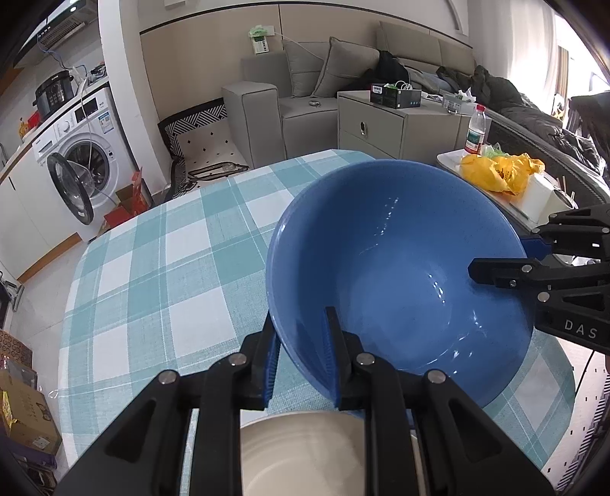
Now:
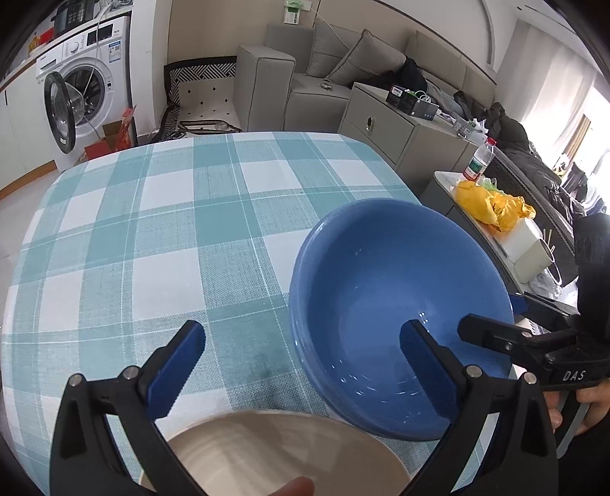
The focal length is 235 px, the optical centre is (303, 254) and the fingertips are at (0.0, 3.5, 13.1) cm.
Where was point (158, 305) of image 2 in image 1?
[195, 342]
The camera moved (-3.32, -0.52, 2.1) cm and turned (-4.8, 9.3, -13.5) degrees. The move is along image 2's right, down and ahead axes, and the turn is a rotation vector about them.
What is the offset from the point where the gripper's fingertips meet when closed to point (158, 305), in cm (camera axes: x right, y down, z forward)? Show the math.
Match in image 1: (195, 342)
Lens distortion: too large to triangulate
Estimated depth ≈ 18.4 cm
Right of the camera ≈ -13.4 cm
Down from the camera ≈ 4.8 cm
Offset = (right, down, depth) - fingertips = (-13.4, 4.8, 18.4) - (0.0, 3.5, 13.1) = (-13.4, 1.3, 5.3) cm
Between the fingers? no
